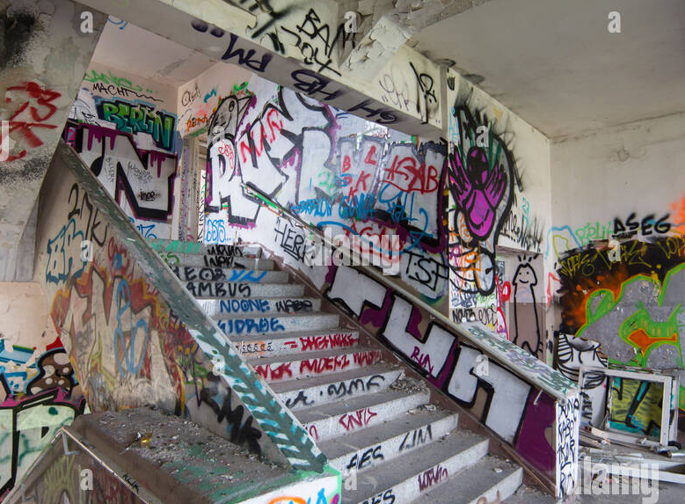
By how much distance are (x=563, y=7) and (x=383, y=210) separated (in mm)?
2727

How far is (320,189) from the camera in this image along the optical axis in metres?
6.71

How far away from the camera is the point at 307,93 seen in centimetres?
379

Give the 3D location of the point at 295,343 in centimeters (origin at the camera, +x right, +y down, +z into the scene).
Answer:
(-48, 94, 453)

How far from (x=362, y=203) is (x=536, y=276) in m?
2.98

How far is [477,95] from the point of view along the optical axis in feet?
17.8

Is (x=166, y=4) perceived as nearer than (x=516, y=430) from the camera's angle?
Yes

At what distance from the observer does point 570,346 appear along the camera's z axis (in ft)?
21.9

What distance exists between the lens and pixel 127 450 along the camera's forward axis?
2169 millimetres

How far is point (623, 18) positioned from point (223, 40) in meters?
3.31

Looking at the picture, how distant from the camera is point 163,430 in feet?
7.80

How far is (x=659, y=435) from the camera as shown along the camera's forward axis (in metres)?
5.69

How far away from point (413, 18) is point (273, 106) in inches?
165

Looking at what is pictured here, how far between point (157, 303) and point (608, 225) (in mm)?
6226

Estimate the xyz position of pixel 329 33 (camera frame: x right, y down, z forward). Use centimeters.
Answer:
(-9, -163, 361)

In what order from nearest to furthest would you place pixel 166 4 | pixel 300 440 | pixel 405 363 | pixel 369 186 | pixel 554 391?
pixel 300 440 → pixel 166 4 → pixel 554 391 → pixel 405 363 → pixel 369 186

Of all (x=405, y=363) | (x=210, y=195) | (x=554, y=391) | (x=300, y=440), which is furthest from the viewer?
(x=210, y=195)

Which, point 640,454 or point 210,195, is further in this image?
point 210,195

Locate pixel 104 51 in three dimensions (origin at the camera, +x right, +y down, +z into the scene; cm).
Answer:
(-390, -324, 788)

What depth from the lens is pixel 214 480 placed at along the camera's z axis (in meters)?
1.77

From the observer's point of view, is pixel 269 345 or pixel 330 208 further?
pixel 330 208

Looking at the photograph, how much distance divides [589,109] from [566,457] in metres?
4.32

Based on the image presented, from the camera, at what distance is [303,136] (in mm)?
7043
